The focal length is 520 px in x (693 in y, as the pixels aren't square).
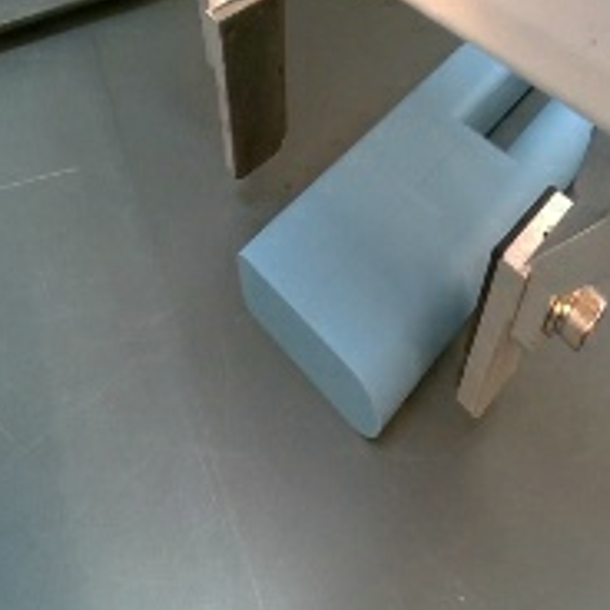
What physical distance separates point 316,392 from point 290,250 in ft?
0.10

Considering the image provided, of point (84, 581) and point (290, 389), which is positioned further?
point (290, 389)

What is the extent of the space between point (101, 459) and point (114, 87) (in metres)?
0.12

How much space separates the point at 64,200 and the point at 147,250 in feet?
0.12

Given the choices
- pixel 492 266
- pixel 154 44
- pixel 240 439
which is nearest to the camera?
pixel 492 266

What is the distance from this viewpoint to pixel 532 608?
112mm

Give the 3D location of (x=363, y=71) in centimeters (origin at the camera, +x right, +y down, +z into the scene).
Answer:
(2.3, -7.0, 21.2)

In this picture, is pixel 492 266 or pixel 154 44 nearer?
pixel 492 266

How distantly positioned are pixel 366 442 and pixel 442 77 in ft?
0.32

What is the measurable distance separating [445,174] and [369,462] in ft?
0.22

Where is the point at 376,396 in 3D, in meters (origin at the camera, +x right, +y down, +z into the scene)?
(0.017, 0.016, 0.122)

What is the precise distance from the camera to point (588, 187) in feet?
0.31

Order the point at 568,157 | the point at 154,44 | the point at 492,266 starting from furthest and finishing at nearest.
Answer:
the point at 154,44 → the point at 568,157 → the point at 492,266

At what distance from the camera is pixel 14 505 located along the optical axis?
0.427 feet

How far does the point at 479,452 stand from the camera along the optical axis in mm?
131

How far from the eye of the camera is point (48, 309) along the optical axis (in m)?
0.16

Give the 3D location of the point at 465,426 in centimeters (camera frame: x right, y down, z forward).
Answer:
(4.3, 2.4, 13.5)

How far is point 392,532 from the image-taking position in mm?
123

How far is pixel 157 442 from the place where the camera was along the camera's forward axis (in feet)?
0.45

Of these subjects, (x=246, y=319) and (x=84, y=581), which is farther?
(x=246, y=319)

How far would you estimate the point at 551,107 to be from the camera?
171 millimetres

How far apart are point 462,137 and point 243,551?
0.11 m

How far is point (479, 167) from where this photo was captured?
0.15 m
